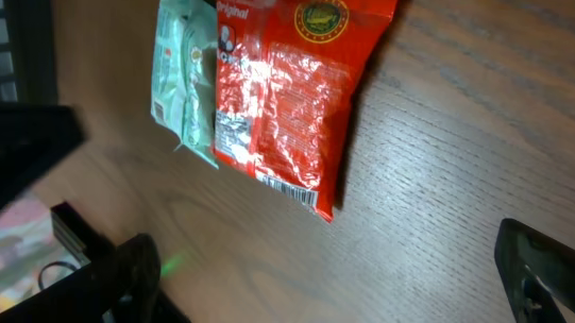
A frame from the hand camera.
If a robot mixed up left and right and fetched what it thought was the right one of the pale green wipes pack located at 185,52 and the packet located at 307,0 in this image, which would it bring, the packet located at 307,0 or the pale green wipes pack located at 185,52?
the pale green wipes pack

Seen from the camera, does reaching the packet located at 307,0 from its right put the hand between the pale green wipes pack located at 185,52 and the packet located at 307,0?
no

